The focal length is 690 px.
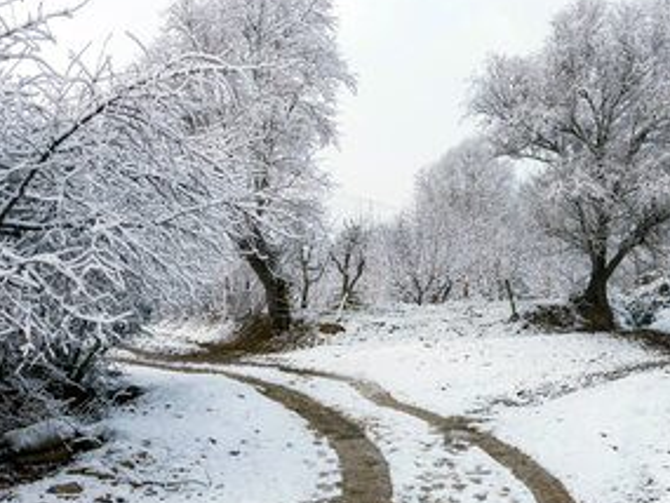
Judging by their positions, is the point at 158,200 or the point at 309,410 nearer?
the point at 158,200

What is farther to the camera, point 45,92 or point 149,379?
point 149,379

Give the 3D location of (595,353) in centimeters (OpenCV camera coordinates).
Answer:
(788, 308, 1982)

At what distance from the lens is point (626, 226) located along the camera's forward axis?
2371cm

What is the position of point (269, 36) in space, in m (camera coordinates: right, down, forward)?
(-2.24, -7.88, 26.21)

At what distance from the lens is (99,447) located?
10596mm

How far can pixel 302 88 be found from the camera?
26.5 m

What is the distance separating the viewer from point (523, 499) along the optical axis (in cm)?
889

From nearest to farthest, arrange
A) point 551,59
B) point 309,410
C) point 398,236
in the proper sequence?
point 309,410 < point 551,59 < point 398,236

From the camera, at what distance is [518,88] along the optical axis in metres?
24.1

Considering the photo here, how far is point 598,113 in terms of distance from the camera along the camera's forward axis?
23271 mm

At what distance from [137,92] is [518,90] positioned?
18758 mm

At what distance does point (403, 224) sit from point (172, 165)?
1717 inches

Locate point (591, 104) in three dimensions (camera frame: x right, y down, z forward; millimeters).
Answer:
(8959, -5137, 23078)

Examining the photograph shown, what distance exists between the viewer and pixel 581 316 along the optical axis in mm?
26012

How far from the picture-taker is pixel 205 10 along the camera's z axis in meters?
26.7

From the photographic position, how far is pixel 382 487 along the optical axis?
9.40 metres

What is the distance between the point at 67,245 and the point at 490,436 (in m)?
7.70

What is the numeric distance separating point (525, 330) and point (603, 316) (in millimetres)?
3284

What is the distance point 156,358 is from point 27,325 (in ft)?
67.4

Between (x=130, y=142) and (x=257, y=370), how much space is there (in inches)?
517

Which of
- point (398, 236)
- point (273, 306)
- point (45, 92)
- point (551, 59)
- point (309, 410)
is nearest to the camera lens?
point (45, 92)
